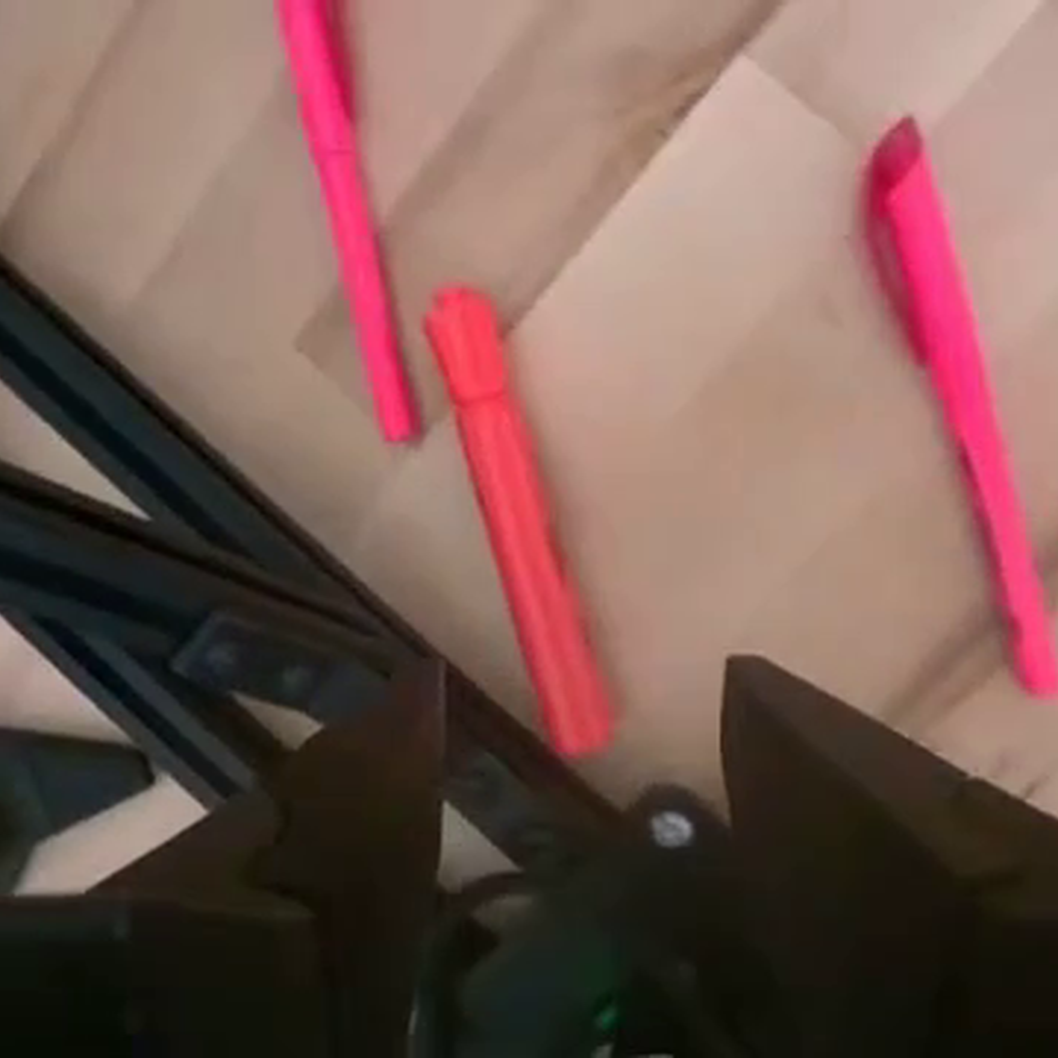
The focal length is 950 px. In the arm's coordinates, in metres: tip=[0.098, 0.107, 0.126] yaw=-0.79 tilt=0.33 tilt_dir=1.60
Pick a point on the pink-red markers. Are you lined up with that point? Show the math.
Pink-red markers: pixel (515, 515)
Spot straight below the gripper: (674, 539)
Error right in the picture ≈ -0.038 m
Error up in the picture ≈ 0.005 m
Picture right, in the arm's axes = (cos(yaw), sin(yaw)) = (cos(-0.79), sin(-0.79)) = (0.704, -0.710)
Picture up, in the arm's axes = (-sin(yaw), cos(yaw)) = (0.710, 0.704)
Move = error right * picture right + error up * picture up = -0.038 * (0.704, -0.710) + 0.005 * (0.710, 0.704) = (-0.023, 0.030) m
New position = tip + move = (0.098, 0.107) + (-0.023, 0.030) = (0.075, 0.137) m
Length of the move = sqrt((-0.023)^2 + 0.030^2) = 0.038 m
Lined up (within 0.02 m)? 0.038 >= 0.02, so no
